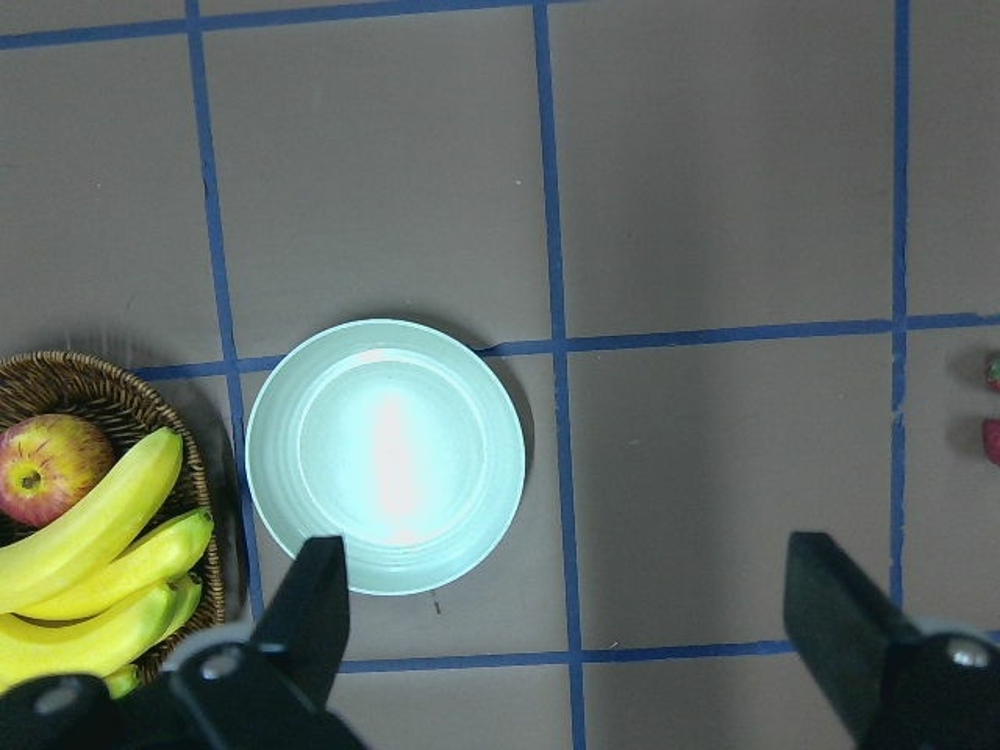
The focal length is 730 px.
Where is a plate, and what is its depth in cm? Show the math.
Location: (386, 438)
Edge pixels: (263, 385), (508, 523)
Size in the image = √((508 − 263)² + (523 − 385)²) = 281 px
True size ≈ 19.7 cm
Distance = focal length × true size ÷ size in the image = 730 × 19.7 ÷ 281 = 51.2 cm
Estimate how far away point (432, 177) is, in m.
0.51
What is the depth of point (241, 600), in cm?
55.4
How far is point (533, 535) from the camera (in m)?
0.54
